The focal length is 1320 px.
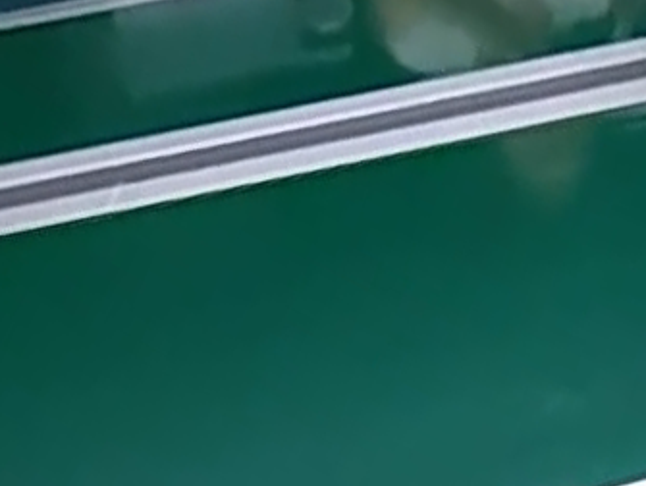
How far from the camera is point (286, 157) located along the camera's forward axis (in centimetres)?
96.6

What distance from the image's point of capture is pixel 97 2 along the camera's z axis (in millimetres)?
1406

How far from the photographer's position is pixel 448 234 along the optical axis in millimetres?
1848

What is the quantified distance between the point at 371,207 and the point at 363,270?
9.6 centimetres

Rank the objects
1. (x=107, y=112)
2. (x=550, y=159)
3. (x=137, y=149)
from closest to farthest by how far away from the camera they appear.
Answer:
(x=137, y=149)
(x=107, y=112)
(x=550, y=159)

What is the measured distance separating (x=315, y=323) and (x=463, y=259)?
0.229 m

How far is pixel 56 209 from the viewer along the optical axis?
0.916m

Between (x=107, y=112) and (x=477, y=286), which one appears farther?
(x=477, y=286)

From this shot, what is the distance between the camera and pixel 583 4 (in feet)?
6.121

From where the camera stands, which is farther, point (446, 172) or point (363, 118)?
point (446, 172)

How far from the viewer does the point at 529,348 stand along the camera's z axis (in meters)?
1.906

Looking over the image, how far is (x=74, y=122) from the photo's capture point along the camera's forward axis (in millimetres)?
1428

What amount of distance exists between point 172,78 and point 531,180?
0.578 meters

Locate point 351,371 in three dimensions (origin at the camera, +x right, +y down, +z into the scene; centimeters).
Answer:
(4.2, 18.4, 189.8)

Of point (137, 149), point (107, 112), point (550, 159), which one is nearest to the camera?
point (137, 149)

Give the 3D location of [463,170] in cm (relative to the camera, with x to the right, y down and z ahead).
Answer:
(19.2, -9.9, 179.6)

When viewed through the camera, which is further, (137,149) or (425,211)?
(425,211)

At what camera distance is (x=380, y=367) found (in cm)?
191.3

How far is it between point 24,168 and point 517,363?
1.109m

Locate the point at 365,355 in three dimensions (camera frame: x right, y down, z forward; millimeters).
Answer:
(61, 162, 1900)

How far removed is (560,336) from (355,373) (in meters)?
0.300

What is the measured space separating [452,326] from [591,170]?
0.305m

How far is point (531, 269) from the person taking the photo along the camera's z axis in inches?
73.35
